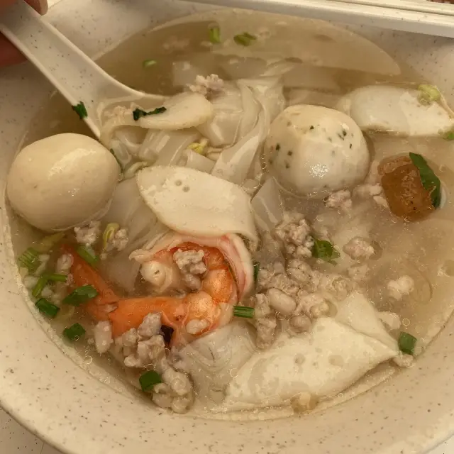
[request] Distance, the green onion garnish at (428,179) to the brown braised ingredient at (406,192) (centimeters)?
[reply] 0.9cm
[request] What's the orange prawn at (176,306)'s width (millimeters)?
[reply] 36mm
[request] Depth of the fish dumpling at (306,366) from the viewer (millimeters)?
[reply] 235mm
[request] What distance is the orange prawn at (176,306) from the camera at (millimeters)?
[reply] 241mm
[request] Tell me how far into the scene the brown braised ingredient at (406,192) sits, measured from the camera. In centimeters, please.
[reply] 25.6cm
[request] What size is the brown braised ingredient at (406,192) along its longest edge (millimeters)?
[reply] 23mm
